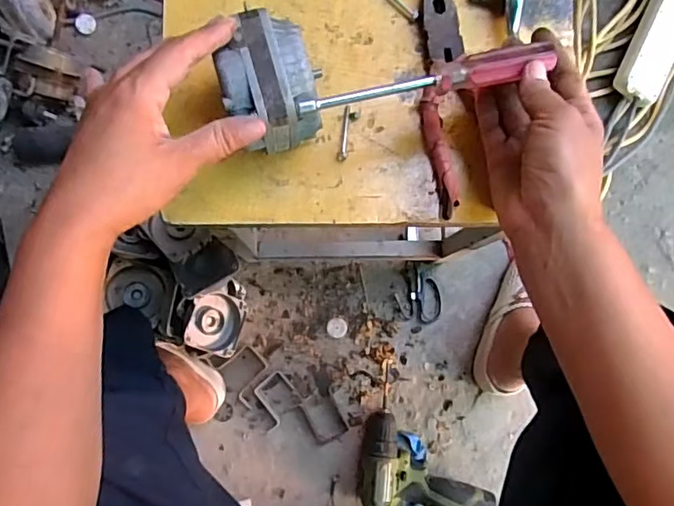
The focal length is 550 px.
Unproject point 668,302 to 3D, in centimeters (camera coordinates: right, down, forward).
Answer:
(54.3, 8.2, 89.8)

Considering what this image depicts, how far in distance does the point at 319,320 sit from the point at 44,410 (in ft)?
1.873

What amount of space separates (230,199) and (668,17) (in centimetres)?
84.0

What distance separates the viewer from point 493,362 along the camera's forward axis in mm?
802

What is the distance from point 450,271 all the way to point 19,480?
26.85 inches

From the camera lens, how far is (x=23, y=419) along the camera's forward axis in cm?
28.5

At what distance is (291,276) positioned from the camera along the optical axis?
2.818 feet

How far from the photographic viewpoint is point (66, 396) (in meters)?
0.299

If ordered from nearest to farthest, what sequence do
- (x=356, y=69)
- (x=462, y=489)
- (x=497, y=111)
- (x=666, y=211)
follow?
(x=497, y=111) < (x=356, y=69) < (x=462, y=489) < (x=666, y=211)

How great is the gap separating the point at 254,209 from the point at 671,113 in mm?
832

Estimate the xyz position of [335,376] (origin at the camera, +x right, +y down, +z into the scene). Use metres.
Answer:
(-0.003, 0.188, 0.832)

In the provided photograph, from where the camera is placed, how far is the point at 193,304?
736mm

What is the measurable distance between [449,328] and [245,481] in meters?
0.386

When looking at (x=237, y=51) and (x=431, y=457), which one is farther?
(x=431, y=457)

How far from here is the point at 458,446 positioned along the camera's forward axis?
2.745 feet

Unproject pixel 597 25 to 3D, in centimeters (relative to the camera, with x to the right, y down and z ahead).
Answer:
(41.9, -36.6, 89.0)

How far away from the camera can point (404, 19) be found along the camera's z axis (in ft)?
1.471

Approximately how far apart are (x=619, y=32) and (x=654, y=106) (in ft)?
0.452

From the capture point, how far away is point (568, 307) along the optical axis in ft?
1.082

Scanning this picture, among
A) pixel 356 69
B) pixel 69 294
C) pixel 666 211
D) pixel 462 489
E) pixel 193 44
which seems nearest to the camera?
pixel 69 294

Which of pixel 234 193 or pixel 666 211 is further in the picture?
pixel 666 211

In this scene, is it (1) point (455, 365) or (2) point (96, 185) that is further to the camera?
(1) point (455, 365)

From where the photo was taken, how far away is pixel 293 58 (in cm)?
35.9
